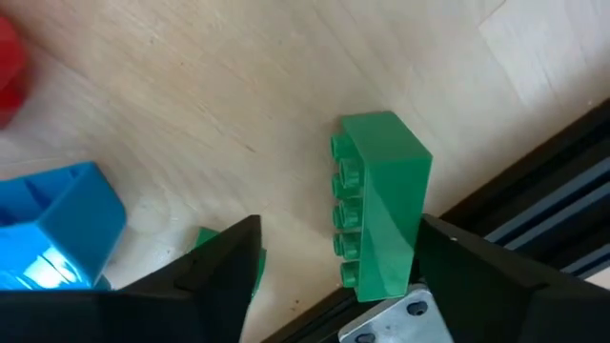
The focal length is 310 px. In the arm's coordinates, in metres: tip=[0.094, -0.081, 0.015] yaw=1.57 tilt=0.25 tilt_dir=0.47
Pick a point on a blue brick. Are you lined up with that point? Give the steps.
Blue brick: pixel (52, 224)
Where the gripper would land: (333, 215)
Offset right in the picture ≈ -0.084 m
Offset up in the picture ≈ 0.016 m, ignoring height (the point only appears below the landing spot because of the viewpoint)
Picture right, in the arm's axes = (cos(yaw), sin(yaw)) = (cos(1.57), sin(1.57)) = (0.001, 1.000)
Picture up, in the arm's axes = (-sin(yaw), cos(yaw)) = (-1.000, 0.001)
Move = offset right · picture right + offset up · picture up = -0.084 · (0.001, 1.000) + 0.016 · (-1.000, 0.001) = (-0.016, -0.084) m
Goal = tip + move = (0.094, -0.081) + (-0.016, -0.084) = (0.078, -0.165) m
Length of the move = √((-0.016)² + (-0.084)²) = 0.086 m
Lined up (within 0.02 m)? 0.086 ≥ 0.02, so no
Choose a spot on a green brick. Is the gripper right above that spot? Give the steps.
Green brick: pixel (382, 206)
Where the gripper would land: (333, 215)
Offset right in the picture ≈ 0.012 m
Offset up in the picture ≈ 0.015 m
Picture right, in the arm's axes = (cos(yaw), sin(yaw)) = (cos(1.57), sin(1.57)) = (0.001, 1.000)
Picture up, in the arm's axes = (-sin(yaw), cos(yaw)) = (-1.000, 0.001)
Move = offset right · picture right + offset up · picture up = 0.012 · (0.001, 1.000) + 0.015 · (-1.000, 0.001) = (-0.015, 0.012) m
Goal = tip + move = (0.094, -0.081) + (-0.015, 0.012) = (0.079, -0.069) m
Length of the move = √((-0.015)² + 0.012²) = 0.019 m
Lined up (within 0.02 m)? 0.019 < 0.02, so yes
